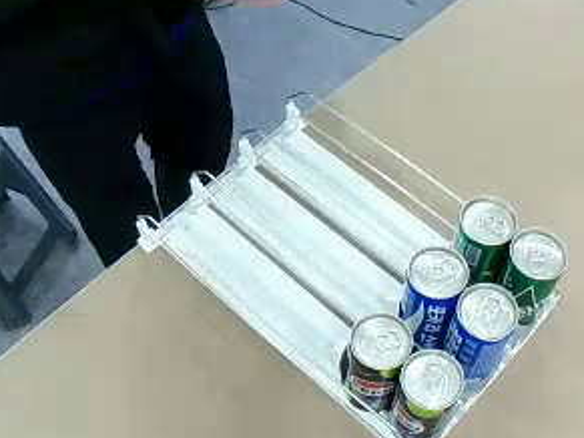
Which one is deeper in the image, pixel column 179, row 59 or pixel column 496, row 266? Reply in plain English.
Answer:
It's pixel column 179, row 59.
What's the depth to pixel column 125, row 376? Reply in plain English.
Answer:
Close to 69.9 centimeters.
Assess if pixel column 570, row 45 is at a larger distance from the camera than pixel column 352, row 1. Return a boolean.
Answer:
false
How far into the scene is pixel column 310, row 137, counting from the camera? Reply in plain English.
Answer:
Pixel column 310, row 137 sits about 85.3 centimeters away.
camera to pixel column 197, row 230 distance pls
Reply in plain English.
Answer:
Looks like 78.5 centimeters.
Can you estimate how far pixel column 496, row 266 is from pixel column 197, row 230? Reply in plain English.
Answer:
The distance is about 32.8 centimeters.
